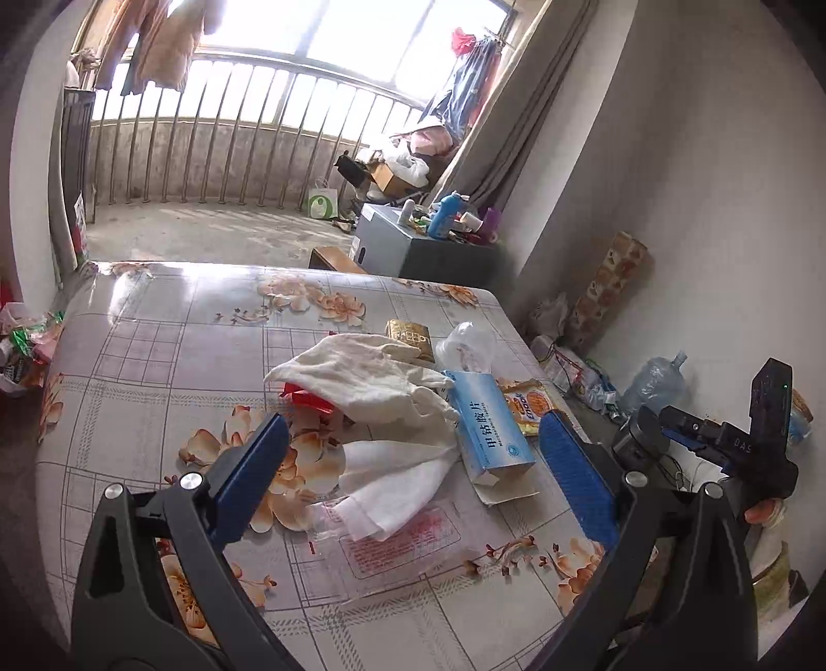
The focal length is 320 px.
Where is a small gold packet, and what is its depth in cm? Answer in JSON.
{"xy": [411, 334], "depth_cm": 40.3}
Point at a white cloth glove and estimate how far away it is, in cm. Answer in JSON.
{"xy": [362, 373], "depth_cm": 31.1}
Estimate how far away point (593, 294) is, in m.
1.531
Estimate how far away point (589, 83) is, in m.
1.002
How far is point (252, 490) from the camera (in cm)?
7.3
